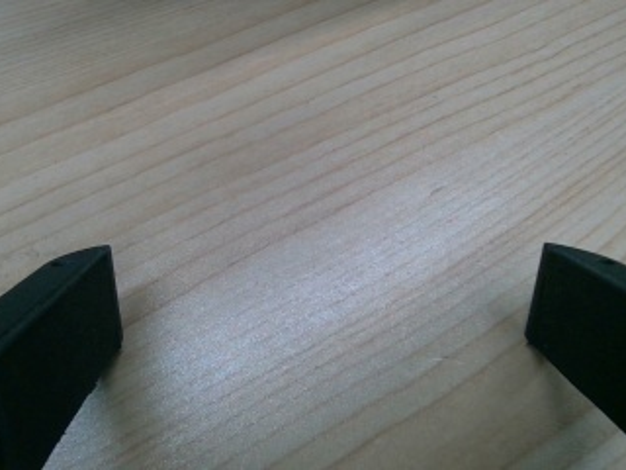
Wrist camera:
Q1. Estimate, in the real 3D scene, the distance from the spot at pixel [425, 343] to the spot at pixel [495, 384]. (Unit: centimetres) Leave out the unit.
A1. 1.5

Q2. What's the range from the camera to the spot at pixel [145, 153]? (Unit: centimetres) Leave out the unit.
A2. 10.5

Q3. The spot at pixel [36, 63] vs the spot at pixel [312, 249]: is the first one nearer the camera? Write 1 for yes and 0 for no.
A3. 0

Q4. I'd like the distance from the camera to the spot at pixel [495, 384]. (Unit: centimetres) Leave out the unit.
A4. 8.5

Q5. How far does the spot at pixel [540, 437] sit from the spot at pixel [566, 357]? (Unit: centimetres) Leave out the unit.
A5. 1.8

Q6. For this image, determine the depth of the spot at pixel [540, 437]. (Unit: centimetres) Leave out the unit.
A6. 8.2

